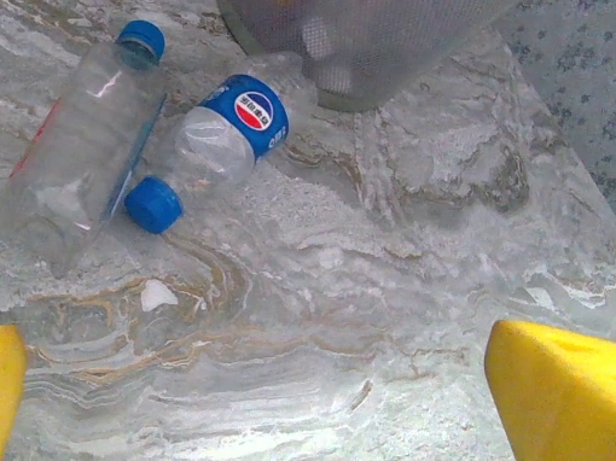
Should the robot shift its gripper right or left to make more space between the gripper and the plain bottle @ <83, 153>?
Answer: right
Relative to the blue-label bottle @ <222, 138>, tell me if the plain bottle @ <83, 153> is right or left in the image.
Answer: left
